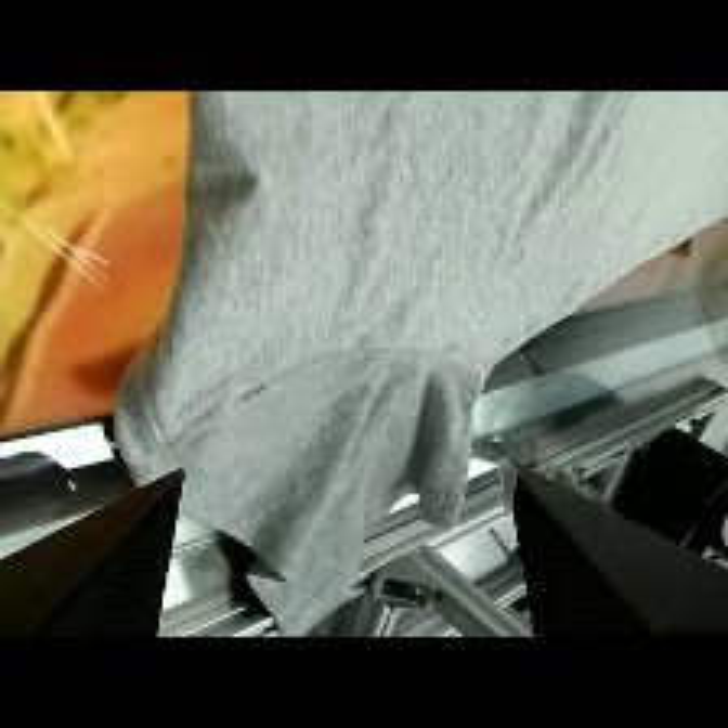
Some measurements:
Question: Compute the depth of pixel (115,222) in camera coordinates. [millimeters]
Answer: Roughly 249 millimeters from the viewpoint.

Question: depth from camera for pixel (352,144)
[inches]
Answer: 11.5 inches, roughly.

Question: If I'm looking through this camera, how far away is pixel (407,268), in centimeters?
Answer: I'd estimate 35.3 centimeters.

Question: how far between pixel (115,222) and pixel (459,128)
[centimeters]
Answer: Roughly 15.8 centimeters in a straight line.

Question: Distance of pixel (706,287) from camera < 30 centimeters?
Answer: No

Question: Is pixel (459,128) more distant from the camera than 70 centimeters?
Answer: No

